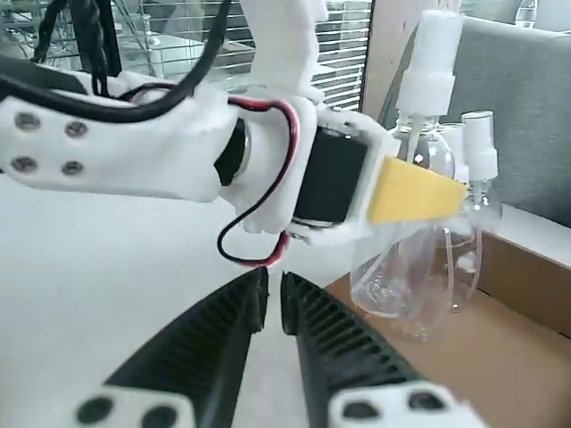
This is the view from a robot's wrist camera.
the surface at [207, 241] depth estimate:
15.6 inches
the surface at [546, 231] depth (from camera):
17.1 inches
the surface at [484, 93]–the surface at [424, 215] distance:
15.7 inches
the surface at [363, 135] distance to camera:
5.3 inches
